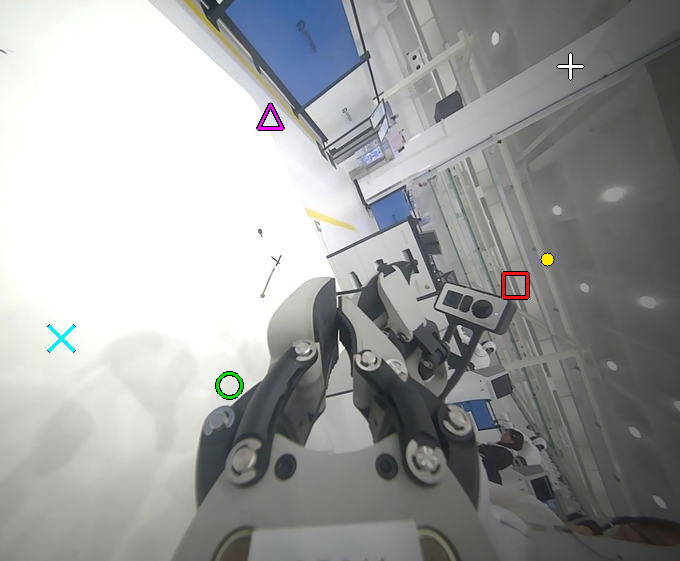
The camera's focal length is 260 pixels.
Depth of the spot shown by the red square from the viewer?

4.38 m

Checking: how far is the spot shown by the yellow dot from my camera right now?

3.89 m

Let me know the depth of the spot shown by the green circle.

0.22 m

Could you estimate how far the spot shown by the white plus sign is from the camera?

2.20 m

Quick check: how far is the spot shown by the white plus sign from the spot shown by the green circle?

3.85 m

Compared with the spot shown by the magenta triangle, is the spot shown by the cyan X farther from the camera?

No

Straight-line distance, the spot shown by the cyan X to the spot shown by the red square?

5.46 m

